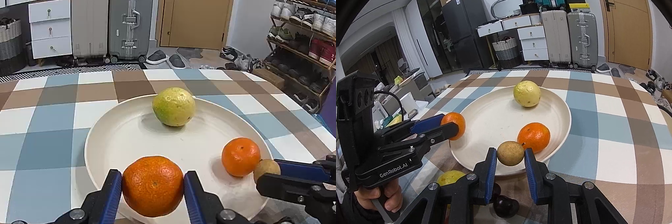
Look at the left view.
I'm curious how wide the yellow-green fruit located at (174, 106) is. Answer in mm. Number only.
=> 56
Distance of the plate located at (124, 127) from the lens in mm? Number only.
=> 272
